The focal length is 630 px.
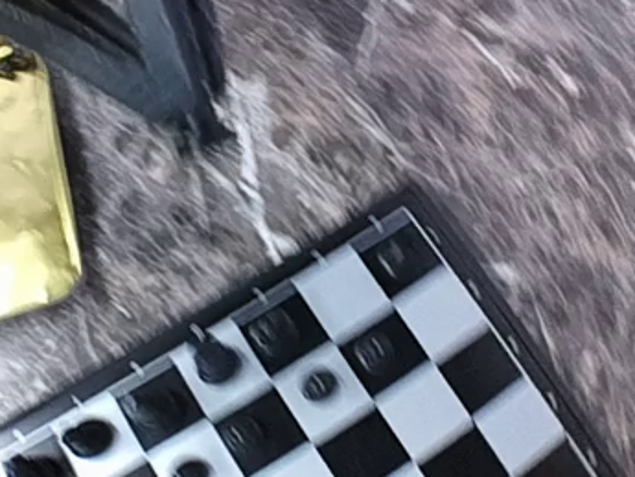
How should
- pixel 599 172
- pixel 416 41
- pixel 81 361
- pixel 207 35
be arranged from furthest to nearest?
pixel 416 41 → pixel 599 172 → pixel 81 361 → pixel 207 35

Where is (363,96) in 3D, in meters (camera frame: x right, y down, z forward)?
(0.025, -0.076, 0.336)

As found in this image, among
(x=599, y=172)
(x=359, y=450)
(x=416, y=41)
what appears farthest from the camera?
(x=416, y=41)

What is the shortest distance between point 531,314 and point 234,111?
0.607ft

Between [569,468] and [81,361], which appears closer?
[569,468]

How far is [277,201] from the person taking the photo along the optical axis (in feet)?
1.028

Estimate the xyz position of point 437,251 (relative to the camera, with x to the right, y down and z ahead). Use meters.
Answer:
(0.055, 0.006, 0.290)

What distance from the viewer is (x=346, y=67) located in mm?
343

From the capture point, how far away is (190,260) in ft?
0.987

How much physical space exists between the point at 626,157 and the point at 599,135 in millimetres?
21

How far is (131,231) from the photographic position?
0.999 feet

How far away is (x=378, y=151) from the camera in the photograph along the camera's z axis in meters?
0.325

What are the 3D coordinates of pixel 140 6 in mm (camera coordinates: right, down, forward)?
(-38, -50, 127)

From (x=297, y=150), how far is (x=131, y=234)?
0.095m

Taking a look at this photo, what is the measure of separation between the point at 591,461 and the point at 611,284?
0.307ft

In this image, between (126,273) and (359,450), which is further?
(126,273)

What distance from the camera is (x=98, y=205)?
0.308 m

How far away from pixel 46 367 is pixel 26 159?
11.4cm

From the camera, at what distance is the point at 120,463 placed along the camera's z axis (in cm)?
24.9

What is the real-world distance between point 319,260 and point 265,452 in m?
0.088

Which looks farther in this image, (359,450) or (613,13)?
(613,13)

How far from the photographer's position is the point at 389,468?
25.5cm

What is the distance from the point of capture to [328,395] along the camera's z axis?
0.264 meters
